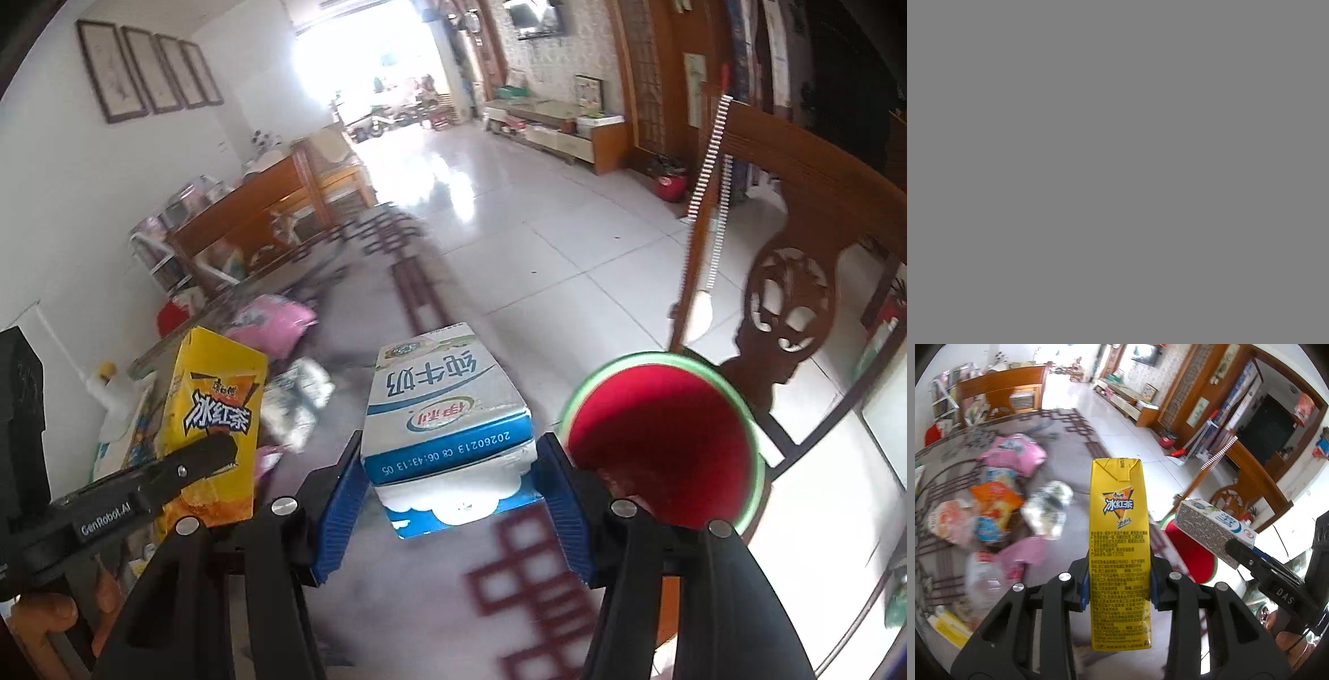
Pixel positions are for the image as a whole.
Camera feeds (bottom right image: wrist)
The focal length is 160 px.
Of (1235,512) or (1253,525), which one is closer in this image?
(1235,512)

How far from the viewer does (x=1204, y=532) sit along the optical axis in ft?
0.55

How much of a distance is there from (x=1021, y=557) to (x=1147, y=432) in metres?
2.55

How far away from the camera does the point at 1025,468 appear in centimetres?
27.8

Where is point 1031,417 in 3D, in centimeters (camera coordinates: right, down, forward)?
(-32.0, -31.9, 44.3)

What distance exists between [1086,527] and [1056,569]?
0.308 ft

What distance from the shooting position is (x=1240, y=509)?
53.0 cm

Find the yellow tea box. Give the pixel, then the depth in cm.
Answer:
(1119, 551), 9.0 cm

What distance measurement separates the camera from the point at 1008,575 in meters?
0.17

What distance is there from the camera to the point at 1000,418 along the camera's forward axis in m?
0.40

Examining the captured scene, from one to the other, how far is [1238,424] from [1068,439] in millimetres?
3542

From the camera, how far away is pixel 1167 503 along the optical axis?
1502 mm

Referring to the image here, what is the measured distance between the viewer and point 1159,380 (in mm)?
2016

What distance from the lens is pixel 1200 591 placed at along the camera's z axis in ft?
0.22

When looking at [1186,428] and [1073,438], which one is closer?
[1073,438]

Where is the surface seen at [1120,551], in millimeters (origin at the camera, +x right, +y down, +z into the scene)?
(0, 26, 90)

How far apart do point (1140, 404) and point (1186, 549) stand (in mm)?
2391

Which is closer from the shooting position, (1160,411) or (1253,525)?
(1253,525)
